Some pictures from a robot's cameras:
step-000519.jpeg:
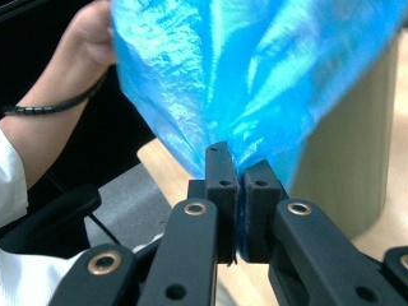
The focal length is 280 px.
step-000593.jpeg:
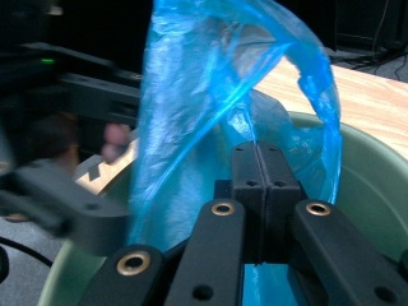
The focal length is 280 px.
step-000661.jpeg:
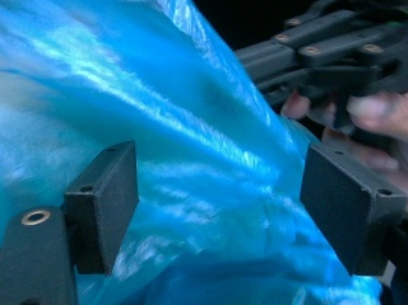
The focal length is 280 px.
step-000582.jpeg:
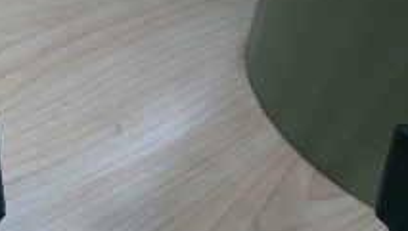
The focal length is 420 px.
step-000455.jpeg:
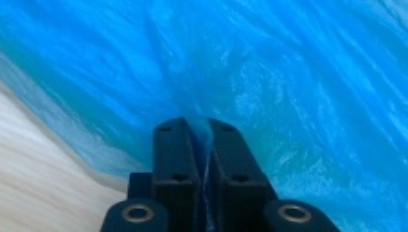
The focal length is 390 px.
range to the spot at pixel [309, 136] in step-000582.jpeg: 16.4 centimeters
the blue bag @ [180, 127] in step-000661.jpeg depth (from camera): 12.1 centimeters
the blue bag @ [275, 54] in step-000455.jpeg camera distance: 13.6 centimeters
